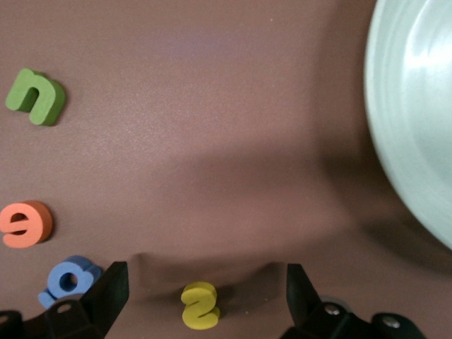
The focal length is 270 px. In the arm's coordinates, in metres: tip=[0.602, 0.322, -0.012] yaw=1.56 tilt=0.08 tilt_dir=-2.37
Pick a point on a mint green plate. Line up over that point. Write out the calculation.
Mint green plate: at (408, 53)
Where the gripper would land: (209, 270)
Error right in the image ≈ 0.103 m
Error up in the image ≈ 0.119 m
Image right, in the arm's axes = (cos(yaw), sin(yaw)) = (cos(1.56), sin(1.56)) = (0.011, 1.000)
Image up, in the arm's axes = (-sin(yaw), cos(yaw)) = (-1.000, 0.011)
Move = error right × image right + error up × image up = 0.103 × (0.011, 1.000) + 0.119 × (-1.000, 0.011) = (-0.118, 0.104) m
Target = tip + move = (0.602, 0.322) + (-0.118, 0.104) = (0.484, 0.426) m
Distance to move = √((-0.118)² + 0.104²) = 0.157 m
Lined up before the move (within 0.02 m)? 0.157 ≥ 0.02, so no
